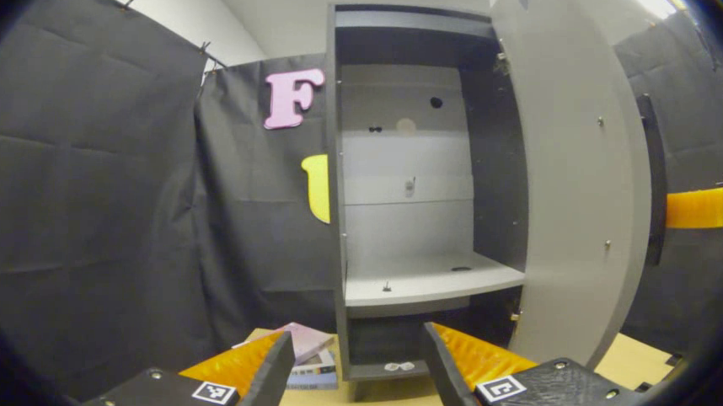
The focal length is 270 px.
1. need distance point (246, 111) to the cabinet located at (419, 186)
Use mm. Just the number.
924
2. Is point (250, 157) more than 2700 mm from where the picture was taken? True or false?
False.
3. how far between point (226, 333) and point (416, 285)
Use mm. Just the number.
1001
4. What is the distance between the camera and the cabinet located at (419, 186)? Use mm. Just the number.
754
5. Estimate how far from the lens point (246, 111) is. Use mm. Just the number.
1138
